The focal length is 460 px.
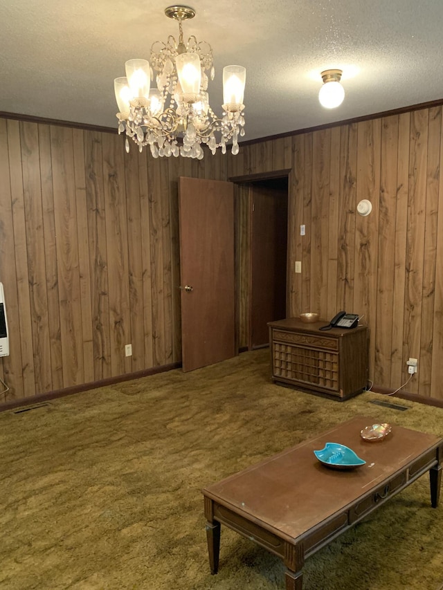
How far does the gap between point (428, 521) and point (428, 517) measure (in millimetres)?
37

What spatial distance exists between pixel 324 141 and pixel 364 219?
0.88 metres

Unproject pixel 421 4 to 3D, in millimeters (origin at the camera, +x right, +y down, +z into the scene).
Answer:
(908, -1318, 2098)

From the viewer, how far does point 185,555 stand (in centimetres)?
206

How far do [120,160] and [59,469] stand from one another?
2.89m

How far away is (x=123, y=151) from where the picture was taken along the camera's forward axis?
451 centimetres

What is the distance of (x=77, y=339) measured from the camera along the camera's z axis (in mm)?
4316

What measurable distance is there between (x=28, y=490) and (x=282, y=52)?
2.88 metres

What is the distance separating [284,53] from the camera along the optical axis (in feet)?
8.73

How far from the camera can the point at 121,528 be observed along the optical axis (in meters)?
2.25

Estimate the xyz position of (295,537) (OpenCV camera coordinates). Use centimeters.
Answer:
(25, 82, 156)

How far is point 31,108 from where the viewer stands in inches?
144

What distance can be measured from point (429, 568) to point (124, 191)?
3831 mm

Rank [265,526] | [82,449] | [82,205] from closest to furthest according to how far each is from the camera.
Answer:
[265,526]
[82,449]
[82,205]

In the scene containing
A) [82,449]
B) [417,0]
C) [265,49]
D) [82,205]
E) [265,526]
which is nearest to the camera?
[265,526]

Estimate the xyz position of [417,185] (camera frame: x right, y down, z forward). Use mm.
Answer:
(1644, -922, 3877)

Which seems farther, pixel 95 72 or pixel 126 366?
pixel 126 366

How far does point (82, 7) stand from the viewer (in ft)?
6.88

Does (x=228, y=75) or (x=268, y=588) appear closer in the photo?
(x=268, y=588)

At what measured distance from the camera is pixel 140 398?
416 cm

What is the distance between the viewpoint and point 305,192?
469cm

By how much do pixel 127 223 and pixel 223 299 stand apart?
142 centimetres
